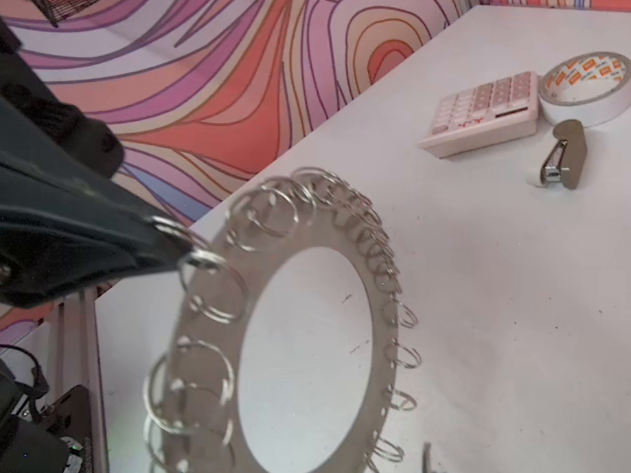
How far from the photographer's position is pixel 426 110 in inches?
22.63

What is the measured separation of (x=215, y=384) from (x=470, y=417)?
0.631 ft

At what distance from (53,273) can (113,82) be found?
20.99 inches

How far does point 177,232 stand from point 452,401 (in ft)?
0.729

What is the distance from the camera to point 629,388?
0.234m

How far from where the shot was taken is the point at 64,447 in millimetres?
439

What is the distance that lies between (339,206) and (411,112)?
447 mm

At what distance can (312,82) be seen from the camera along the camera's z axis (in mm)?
731

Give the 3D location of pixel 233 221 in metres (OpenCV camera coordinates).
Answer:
(-0.024, -0.004, 0.157)

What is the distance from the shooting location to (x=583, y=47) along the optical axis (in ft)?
1.615

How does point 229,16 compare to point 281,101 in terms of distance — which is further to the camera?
point 281,101

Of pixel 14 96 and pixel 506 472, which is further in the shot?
pixel 506 472

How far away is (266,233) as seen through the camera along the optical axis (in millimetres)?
165

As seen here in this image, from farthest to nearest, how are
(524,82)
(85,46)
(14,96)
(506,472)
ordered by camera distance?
(85,46), (524,82), (506,472), (14,96)

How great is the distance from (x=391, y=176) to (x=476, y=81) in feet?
0.585

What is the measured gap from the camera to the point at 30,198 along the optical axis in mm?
144

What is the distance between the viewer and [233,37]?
67.4 centimetres

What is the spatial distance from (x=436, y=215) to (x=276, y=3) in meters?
0.411

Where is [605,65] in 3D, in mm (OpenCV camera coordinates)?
(297, -166, 422)

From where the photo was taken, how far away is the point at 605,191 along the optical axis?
337mm

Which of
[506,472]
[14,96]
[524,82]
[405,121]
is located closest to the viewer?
[14,96]

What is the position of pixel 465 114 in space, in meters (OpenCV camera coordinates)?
(0.162, -0.123, 0.476)

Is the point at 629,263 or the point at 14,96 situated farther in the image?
the point at 629,263
